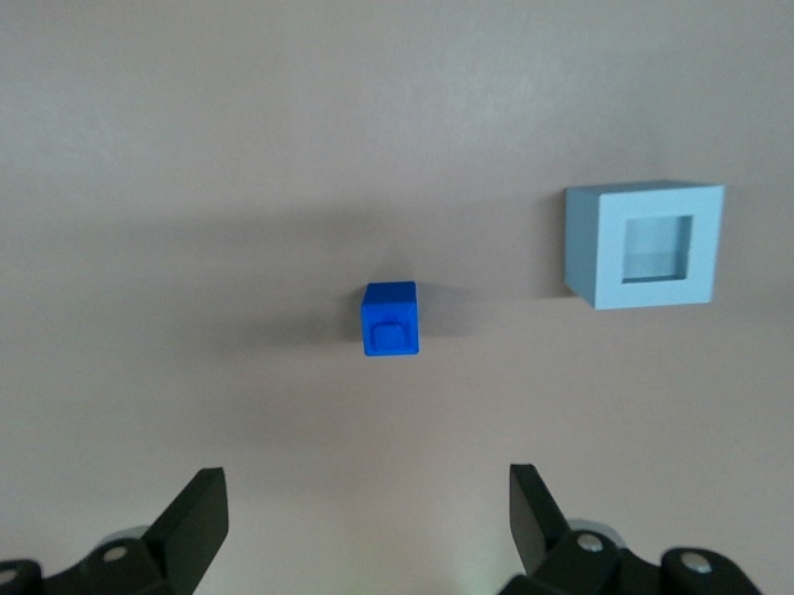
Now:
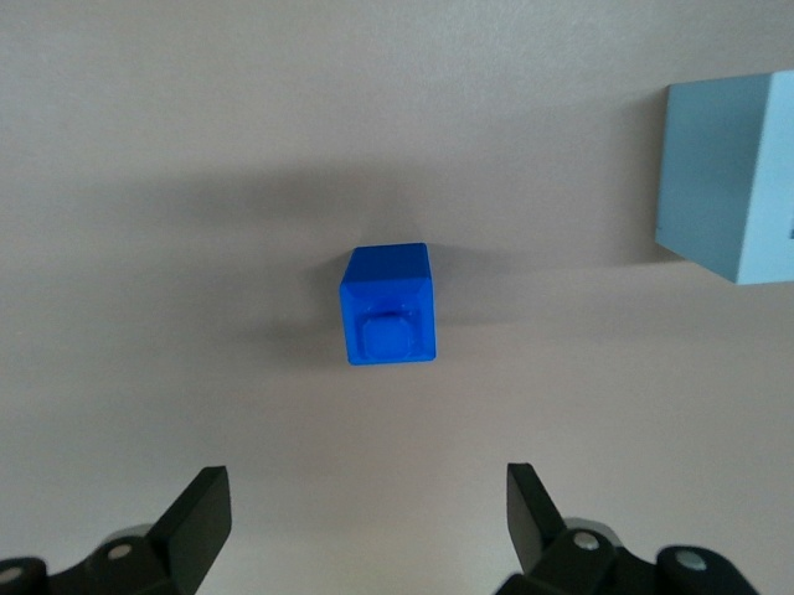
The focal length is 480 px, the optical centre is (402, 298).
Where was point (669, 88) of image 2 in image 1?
[566, 190]
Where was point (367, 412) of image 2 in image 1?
[372, 397]
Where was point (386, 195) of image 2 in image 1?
[390, 250]
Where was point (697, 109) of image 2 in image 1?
[577, 205]
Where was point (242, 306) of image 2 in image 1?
[291, 320]
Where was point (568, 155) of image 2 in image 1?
[506, 228]
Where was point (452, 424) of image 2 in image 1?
[431, 407]
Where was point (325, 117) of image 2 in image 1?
[353, 201]
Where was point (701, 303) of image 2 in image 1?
[598, 325]
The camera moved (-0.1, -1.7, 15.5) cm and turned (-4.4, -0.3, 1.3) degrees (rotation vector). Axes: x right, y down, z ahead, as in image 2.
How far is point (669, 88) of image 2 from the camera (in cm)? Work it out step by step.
Same point in image 1: (566, 190)
Lens distortion: small
With the camera's turn undone = (566, 190) rotated by (4.4, 0.3, -1.3) degrees = (569, 146)
Parallax in x = 569 - 669 = -100 px
Pixels from centre = 569 - 402 = 167 px
Depth = (focal length * move right - pixels from centre * move ahead) / parallax = (480 * (-0.1) - 167 * 15.5) / (-100) = (-48 - 2588.5) / (-100) = -2636.5 / (-100) = 26.4 cm
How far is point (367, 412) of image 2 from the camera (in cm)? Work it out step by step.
Same point in image 1: (372, 397)
Lens distortion: small
With the camera's turn undone = (372, 397) rotated by (4.4, 0.3, -1.3) degrees = (377, 360)
Parallax in y = 360 - 412 = -52 px
Pixels from centre = 360 - 298 = 62 px
Depth = (focal length * move down - pixels from centre * move ahead) / parallax = (480 * (-1.7) - 62 * 15.5) / (-52) = (-816 - 961) / (-52) = -1777 / (-52) = 34.2 cm
